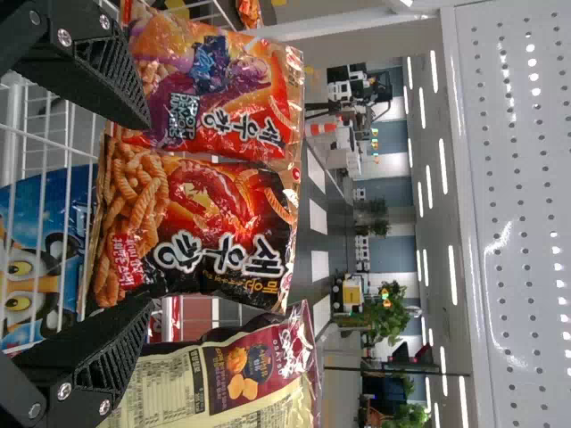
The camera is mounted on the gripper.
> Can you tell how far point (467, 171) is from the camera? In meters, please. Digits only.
0.362
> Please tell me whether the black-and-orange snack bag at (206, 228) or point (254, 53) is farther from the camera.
point (254, 53)
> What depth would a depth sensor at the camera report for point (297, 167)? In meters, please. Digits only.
0.413
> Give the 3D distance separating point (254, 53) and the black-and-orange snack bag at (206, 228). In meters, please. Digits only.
0.217
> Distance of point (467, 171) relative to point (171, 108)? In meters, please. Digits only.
0.318
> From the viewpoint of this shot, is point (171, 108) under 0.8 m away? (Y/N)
Y
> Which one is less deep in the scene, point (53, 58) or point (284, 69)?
point (53, 58)
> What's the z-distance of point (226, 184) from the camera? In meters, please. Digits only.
0.346
